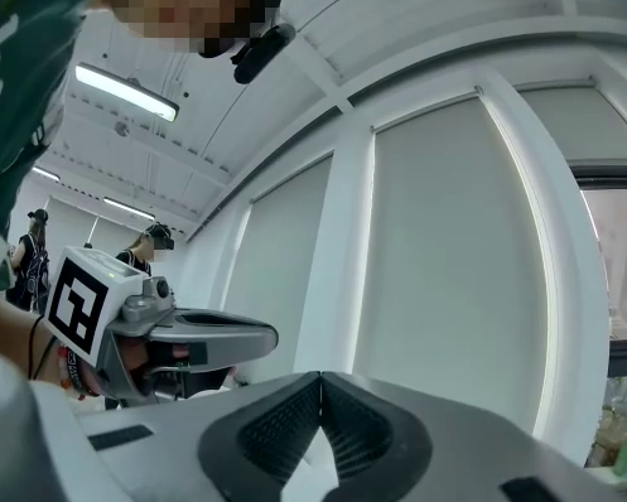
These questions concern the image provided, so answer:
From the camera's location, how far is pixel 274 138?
160.1cm

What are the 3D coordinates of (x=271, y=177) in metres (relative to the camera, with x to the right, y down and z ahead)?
(-0.437, -0.775, 1.943)

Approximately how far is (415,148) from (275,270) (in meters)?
1.239

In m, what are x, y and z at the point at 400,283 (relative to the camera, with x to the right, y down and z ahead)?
(0.382, 0.137, 0.779)

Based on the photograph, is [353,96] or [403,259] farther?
[353,96]

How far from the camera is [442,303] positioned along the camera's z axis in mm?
620

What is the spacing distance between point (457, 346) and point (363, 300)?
453 mm

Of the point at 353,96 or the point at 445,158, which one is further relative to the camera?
the point at 353,96

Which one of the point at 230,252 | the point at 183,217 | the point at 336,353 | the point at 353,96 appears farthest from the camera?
the point at 183,217

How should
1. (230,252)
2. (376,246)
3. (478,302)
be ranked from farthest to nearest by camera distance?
(230,252) > (376,246) > (478,302)

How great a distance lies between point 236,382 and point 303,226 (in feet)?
4.328

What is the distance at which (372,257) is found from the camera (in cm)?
92.5

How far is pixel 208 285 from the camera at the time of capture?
2011 mm

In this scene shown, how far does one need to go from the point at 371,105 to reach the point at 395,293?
122.0 centimetres

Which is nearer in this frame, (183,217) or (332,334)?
(332,334)

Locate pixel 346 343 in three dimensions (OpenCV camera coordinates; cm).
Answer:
(14.4, 41.3, 78.2)

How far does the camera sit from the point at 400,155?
102.7cm

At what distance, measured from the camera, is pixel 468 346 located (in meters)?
0.492

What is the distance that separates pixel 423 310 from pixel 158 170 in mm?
3449

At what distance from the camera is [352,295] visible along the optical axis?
33.38 inches

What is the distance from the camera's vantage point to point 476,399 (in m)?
0.393

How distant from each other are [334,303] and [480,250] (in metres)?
0.622

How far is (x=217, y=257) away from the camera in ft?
6.867
